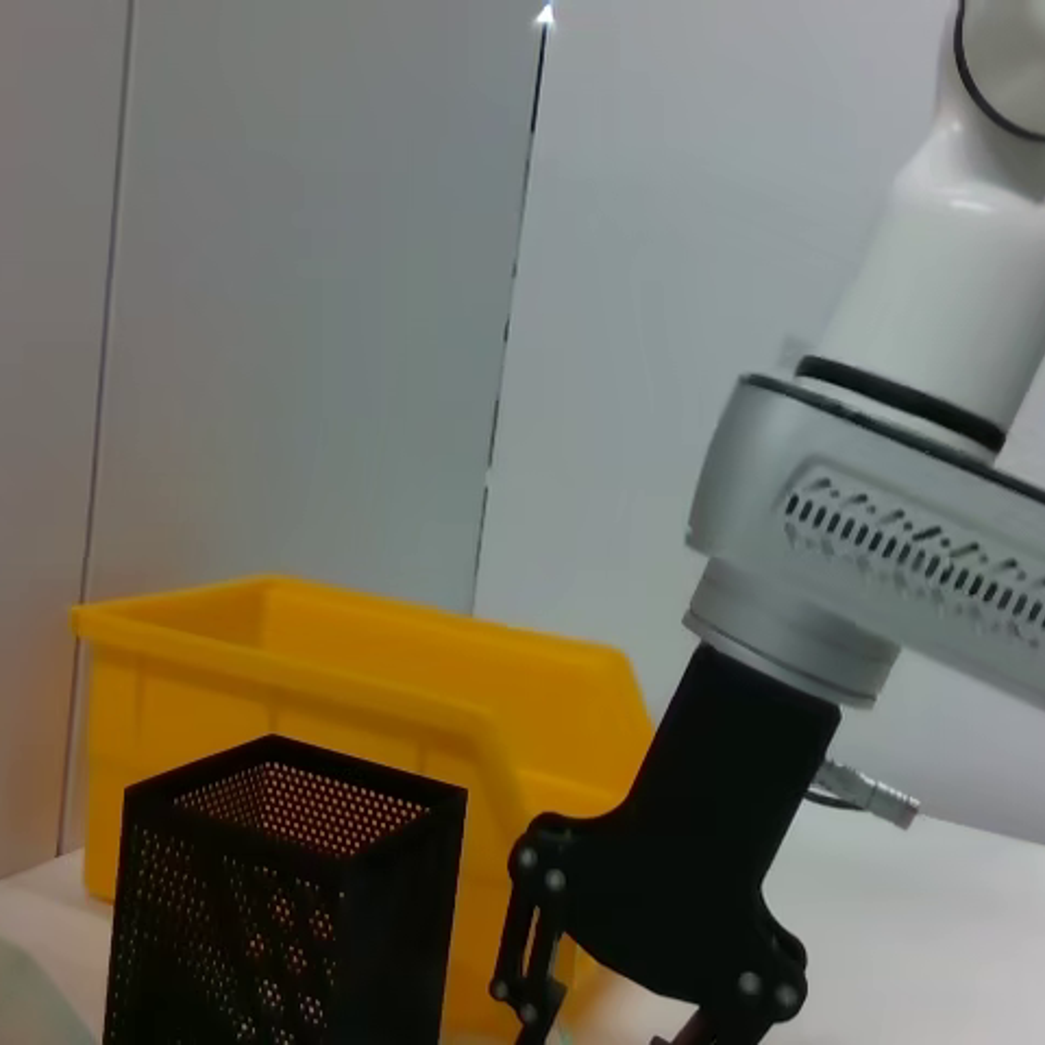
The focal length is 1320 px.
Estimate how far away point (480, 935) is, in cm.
45.6
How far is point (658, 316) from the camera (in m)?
0.865
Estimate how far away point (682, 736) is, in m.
0.334
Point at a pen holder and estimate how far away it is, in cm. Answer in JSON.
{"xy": [288, 893], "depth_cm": 33.6}
